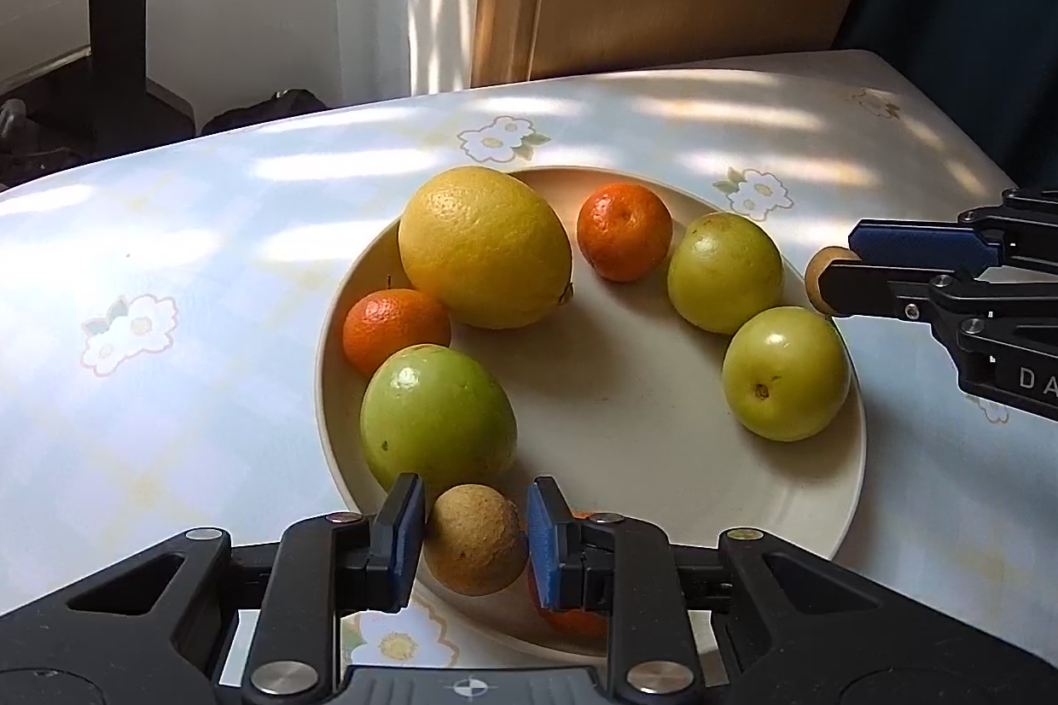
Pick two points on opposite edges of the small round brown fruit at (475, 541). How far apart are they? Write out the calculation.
Real size ≈ 2.7 cm
Edges: (475, 484), (475, 596)
Size in the image = 596 - 484 = 112 px
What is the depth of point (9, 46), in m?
0.664
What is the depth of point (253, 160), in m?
0.298
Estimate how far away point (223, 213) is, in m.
0.275
